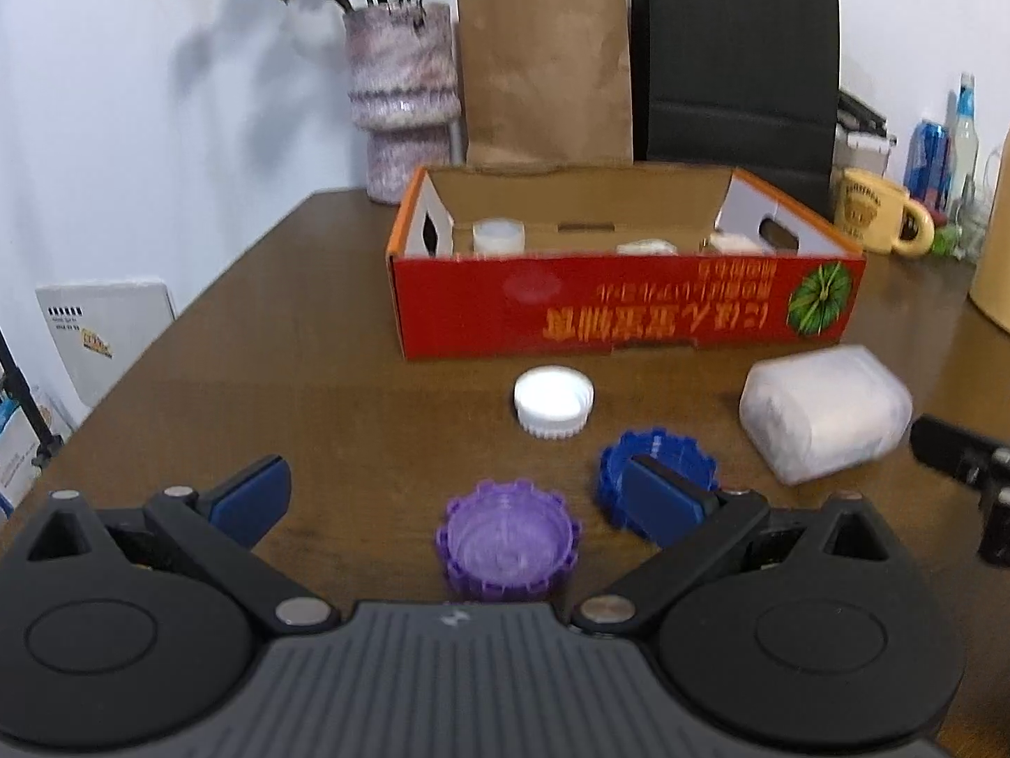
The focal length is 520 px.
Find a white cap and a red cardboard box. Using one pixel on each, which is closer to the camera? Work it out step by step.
White cap: at (553, 401), depth ≈ 25.5 cm
Red cardboard box: at (628, 306), depth ≈ 29.6 cm
Depths: 25.5 < 29.6
Closer to the camera: white cap
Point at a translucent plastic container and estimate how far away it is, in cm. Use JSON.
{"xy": [824, 421], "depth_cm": 19.4}
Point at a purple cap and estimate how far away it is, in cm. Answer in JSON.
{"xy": [508, 546], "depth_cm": 18.3}
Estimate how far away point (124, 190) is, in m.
0.746
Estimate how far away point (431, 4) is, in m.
0.483
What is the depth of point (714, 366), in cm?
29.6
